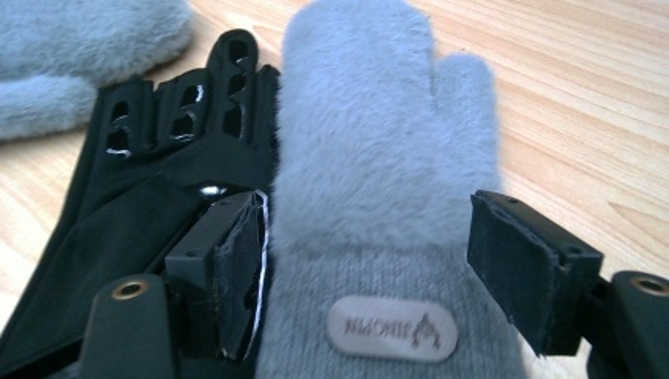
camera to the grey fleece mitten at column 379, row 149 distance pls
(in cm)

It's roughly 14.3 centimetres from the lens.

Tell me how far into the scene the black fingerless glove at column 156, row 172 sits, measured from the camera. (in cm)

The camera is 15.4 centimetres from the black fingerless glove at column 156, row 172.

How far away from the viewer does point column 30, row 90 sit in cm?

It's 16.7 centimetres away.

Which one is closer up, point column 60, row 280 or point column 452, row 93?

Point column 60, row 280 is the nearer one.

